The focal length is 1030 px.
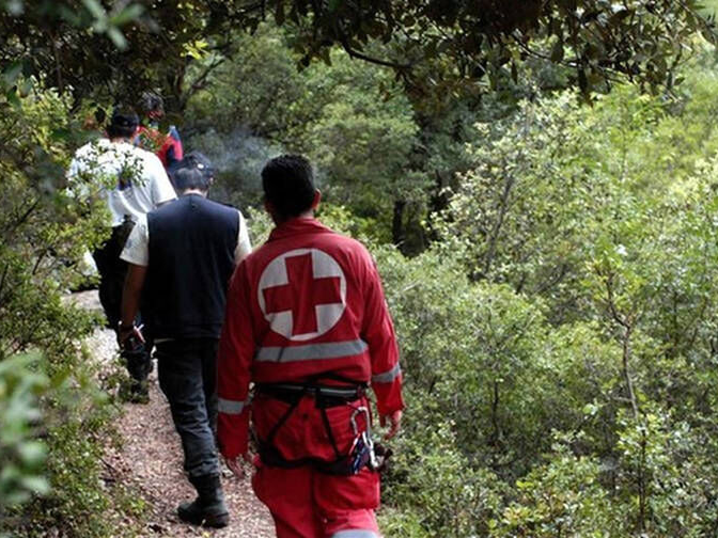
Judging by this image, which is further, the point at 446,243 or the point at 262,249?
the point at 446,243

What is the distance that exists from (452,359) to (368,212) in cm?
1764

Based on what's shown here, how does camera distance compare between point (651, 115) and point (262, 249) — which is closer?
point (262, 249)

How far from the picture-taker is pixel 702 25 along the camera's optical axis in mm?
4173

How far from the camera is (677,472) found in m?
6.86

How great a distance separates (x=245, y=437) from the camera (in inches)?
164

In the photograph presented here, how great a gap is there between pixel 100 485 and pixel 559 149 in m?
10.2

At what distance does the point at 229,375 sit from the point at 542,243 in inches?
437

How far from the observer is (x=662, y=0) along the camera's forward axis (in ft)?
14.3

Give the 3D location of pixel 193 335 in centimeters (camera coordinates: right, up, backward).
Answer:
(-89, -36, -552)

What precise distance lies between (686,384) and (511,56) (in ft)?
23.3

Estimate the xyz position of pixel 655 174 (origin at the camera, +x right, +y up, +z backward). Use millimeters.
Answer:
(7756, 2476, -27149)

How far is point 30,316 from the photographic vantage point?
477cm

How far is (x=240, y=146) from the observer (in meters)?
18.6

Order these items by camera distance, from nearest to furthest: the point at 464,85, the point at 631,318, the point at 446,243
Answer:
the point at 464,85 < the point at 631,318 < the point at 446,243

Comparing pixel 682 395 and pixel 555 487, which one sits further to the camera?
pixel 682 395

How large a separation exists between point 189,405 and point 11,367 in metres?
4.56

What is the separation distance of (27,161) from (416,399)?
5586 mm

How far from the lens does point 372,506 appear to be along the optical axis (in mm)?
3943

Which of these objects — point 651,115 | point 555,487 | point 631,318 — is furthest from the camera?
point 651,115

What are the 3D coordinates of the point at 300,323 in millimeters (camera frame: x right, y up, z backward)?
(-221, -209, -3897)

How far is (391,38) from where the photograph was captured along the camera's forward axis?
4.77 metres

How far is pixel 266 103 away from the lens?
19748 millimetres
